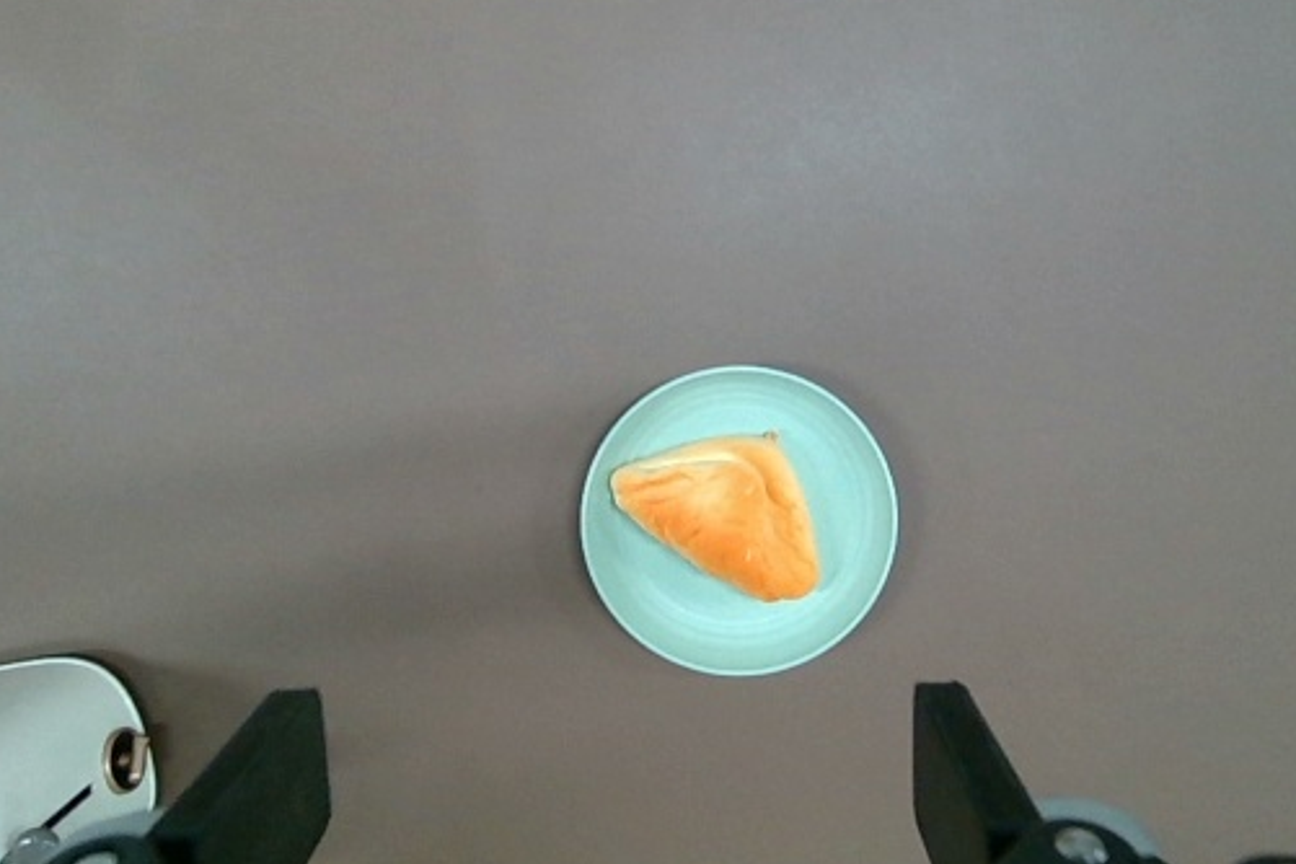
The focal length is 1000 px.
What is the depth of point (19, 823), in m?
0.531
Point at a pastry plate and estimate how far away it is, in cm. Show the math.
Position in the image: (694, 619)
Edge pixels: (583, 519), (896, 519)
Apparent size = 896 - 583 = 313 px
Physical size: about 19.8 cm
Depth = focal length * physical size / apparent size = 1000 * 19.8 / 313 = 63.3 cm
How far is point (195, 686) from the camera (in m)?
0.655
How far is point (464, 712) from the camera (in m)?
0.656
